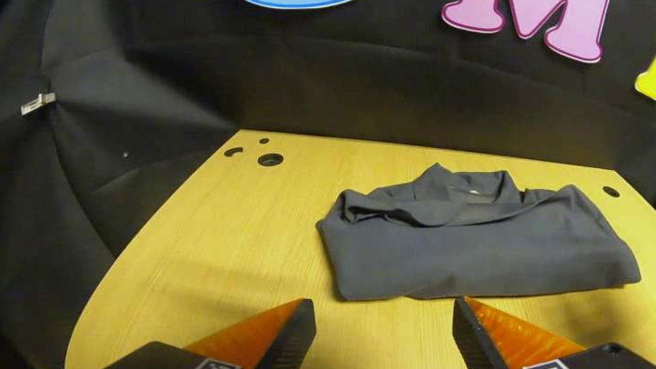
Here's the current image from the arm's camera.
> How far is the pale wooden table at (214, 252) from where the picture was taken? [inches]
15.2 inches
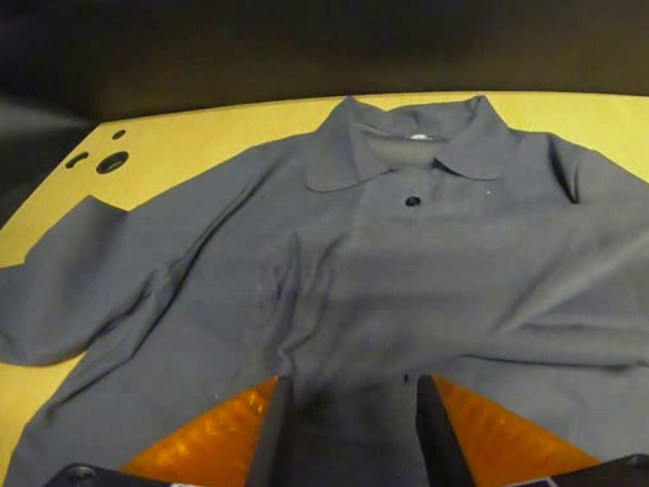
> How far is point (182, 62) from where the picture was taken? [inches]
18.8 inches
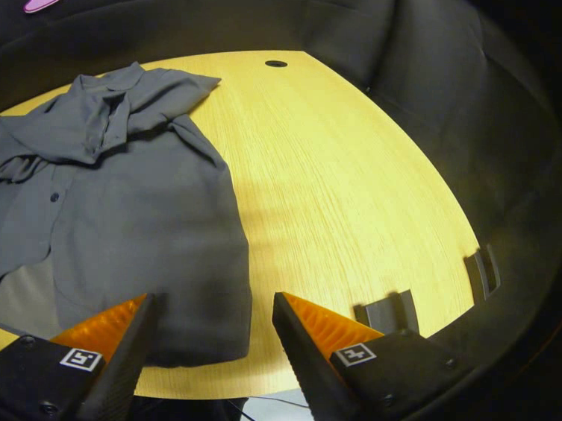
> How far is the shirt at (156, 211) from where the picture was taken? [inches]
8.3 inches
